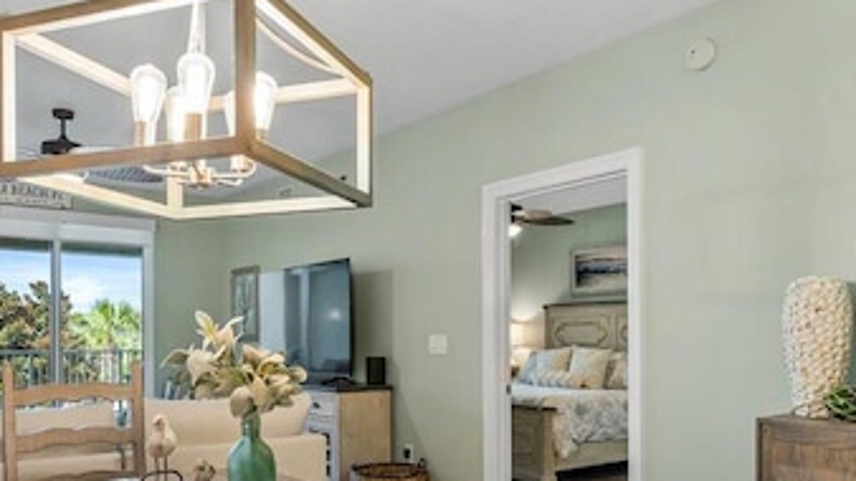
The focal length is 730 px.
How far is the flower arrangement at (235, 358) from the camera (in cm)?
151.9
